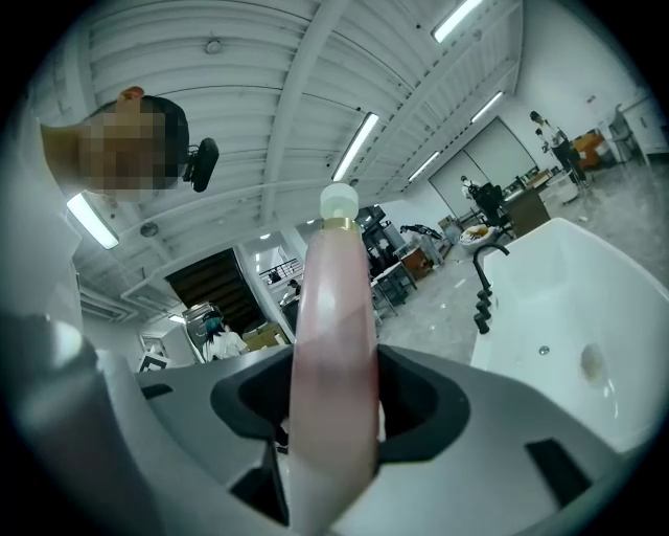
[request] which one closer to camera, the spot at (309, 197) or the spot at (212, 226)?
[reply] The nearer one is the spot at (212, 226).
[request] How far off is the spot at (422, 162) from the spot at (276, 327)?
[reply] I'd say 5.8 metres.
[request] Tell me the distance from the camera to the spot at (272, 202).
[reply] Somewhere near 2.3 metres.
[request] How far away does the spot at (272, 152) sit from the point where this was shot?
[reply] About 1.6 metres.
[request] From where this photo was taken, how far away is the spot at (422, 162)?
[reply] Approximately 4.0 metres.
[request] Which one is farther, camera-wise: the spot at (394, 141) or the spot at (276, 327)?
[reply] Farther: the spot at (394, 141)
